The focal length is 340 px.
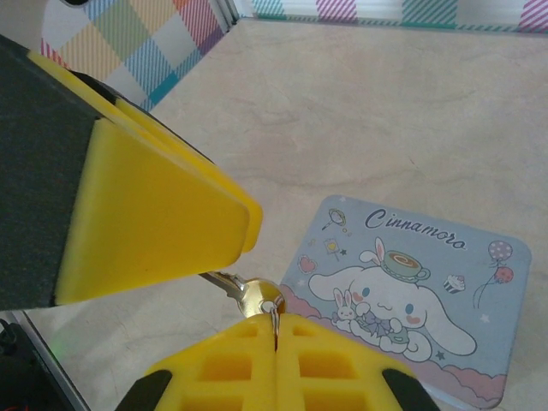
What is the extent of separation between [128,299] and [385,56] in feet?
1.747

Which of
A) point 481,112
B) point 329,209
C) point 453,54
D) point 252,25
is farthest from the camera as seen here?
point 252,25

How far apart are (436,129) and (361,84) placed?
148mm

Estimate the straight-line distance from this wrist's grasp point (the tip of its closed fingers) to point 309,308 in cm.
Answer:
19.9

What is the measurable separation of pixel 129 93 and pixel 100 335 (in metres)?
0.504

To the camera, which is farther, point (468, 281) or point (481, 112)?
point (481, 112)

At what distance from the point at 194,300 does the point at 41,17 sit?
35.1 centimetres

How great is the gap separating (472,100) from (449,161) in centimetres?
10.5

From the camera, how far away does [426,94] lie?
1.530 feet

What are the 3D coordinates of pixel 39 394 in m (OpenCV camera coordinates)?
(-0.276, 0.225, 0.399)

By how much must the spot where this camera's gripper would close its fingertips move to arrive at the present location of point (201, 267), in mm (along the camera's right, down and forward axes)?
(-18, -20, -10)

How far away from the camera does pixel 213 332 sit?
37.9 centimetres

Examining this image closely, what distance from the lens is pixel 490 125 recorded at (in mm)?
406

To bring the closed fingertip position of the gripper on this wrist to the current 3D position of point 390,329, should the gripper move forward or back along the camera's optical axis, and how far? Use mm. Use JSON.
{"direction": "forward", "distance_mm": 161}

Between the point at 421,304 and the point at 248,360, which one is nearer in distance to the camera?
the point at 248,360

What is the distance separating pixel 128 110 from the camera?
4.22 inches

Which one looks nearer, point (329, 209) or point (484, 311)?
point (484, 311)

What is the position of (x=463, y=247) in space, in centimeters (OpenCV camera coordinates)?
(15.5, 3.3, 26.8)

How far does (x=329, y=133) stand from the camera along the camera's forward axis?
487mm

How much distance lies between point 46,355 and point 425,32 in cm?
73.0

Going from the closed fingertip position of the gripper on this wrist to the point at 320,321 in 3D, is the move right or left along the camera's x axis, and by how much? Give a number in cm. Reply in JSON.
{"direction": "right", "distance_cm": 4.0}

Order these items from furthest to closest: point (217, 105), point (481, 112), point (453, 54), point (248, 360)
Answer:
1. point (217, 105)
2. point (453, 54)
3. point (481, 112)
4. point (248, 360)

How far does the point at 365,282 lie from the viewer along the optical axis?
0.279 meters

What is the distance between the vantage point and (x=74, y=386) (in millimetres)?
399

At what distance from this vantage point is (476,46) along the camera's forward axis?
484 millimetres

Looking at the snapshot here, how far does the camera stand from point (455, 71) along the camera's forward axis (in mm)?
473

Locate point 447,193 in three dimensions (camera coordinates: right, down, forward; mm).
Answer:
(200, -15, 378)
